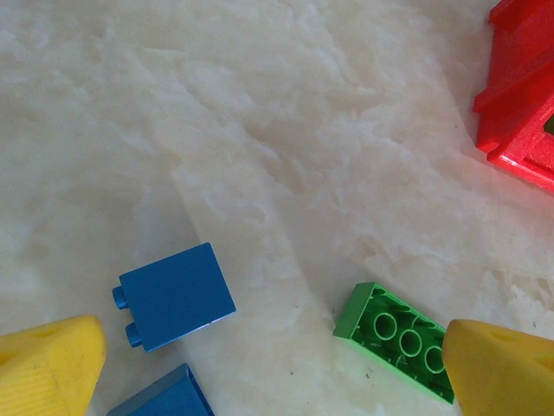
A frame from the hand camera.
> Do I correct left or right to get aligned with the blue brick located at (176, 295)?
left
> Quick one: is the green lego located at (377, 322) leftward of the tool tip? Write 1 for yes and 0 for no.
0
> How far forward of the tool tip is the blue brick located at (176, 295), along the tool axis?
3.9 centimeters
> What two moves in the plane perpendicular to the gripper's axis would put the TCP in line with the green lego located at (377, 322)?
right: 5.4 centimeters, down: 5.8 centimeters
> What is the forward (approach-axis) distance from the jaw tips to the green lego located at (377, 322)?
6.5 centimeters
